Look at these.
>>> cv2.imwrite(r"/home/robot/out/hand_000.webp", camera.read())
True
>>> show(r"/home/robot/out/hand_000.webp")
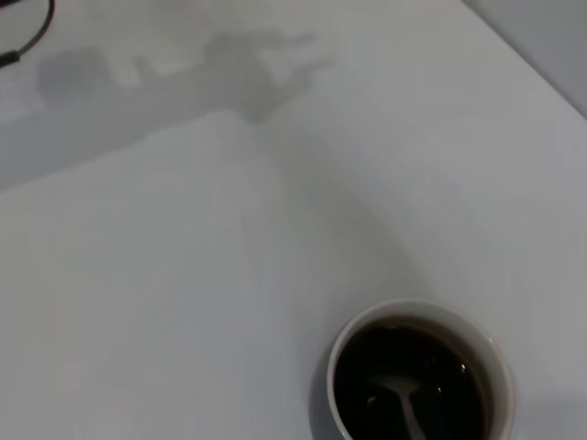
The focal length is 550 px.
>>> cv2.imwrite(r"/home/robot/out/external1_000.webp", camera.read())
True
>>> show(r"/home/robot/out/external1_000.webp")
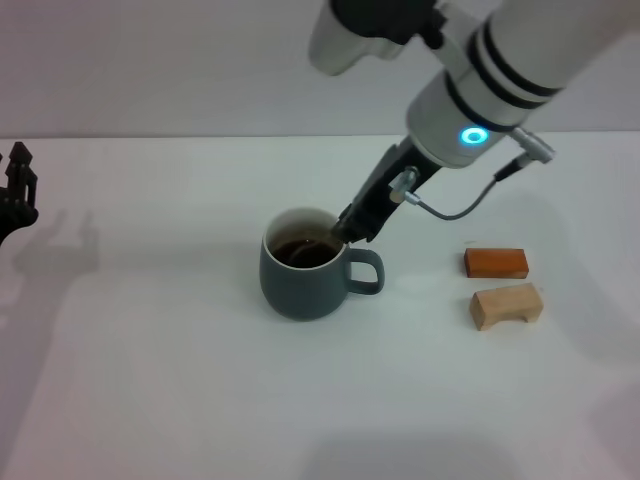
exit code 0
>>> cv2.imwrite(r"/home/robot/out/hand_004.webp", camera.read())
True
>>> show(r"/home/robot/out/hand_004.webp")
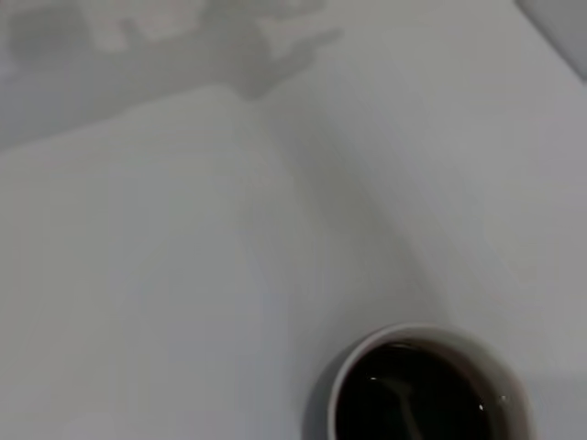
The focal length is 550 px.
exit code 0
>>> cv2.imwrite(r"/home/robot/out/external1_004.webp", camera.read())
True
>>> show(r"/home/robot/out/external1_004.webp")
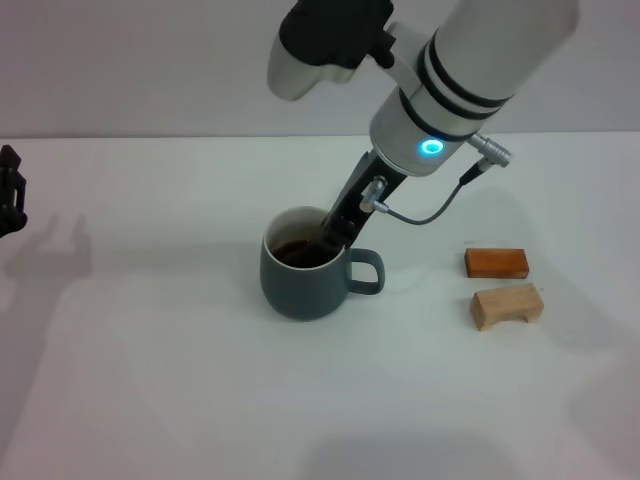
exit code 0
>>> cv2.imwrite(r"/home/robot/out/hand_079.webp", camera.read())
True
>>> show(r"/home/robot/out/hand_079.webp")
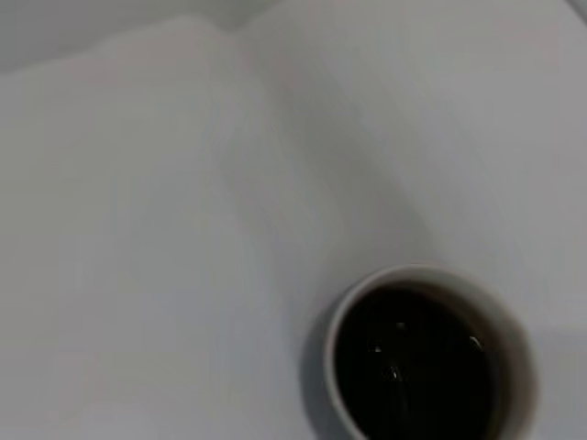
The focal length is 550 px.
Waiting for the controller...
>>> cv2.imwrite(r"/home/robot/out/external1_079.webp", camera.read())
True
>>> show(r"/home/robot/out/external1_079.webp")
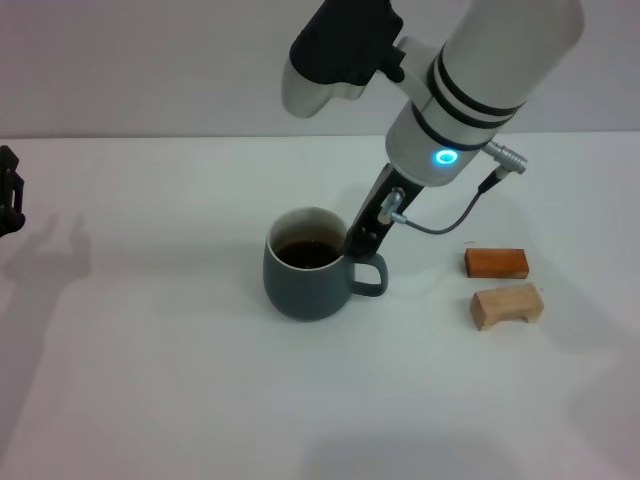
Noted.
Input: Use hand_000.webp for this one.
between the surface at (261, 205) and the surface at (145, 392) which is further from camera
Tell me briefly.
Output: the surface at (261, 205)
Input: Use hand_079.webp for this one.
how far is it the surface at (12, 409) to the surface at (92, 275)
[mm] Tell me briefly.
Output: Around 72 millimetres, point to point.
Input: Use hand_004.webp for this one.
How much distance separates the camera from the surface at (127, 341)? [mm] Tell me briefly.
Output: Maybe 296 millimetres.
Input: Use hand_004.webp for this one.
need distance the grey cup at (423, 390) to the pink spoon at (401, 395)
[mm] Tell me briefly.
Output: ~11 millimetres
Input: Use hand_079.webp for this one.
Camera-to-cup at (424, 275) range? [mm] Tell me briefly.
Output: Estimated at 235 millimetres.
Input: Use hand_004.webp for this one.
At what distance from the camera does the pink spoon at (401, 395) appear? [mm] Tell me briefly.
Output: Depth: 276 millimetres.
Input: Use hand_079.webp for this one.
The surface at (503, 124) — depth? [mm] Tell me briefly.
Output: Estimated at 343 millimetres.
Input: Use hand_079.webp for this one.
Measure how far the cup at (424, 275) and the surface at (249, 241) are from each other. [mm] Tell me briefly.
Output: Estimated: 106 millimetres.
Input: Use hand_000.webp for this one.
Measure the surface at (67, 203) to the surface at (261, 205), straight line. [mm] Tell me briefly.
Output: Just about 127 millimetres.
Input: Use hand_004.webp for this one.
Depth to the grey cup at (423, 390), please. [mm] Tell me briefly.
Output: Roughly 276 millimetres.
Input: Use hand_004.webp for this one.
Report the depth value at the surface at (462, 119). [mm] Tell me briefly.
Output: Depth: 372 millimetres.
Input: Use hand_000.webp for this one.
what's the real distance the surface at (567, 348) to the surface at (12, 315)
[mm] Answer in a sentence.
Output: They're about 328 millimetres apart.
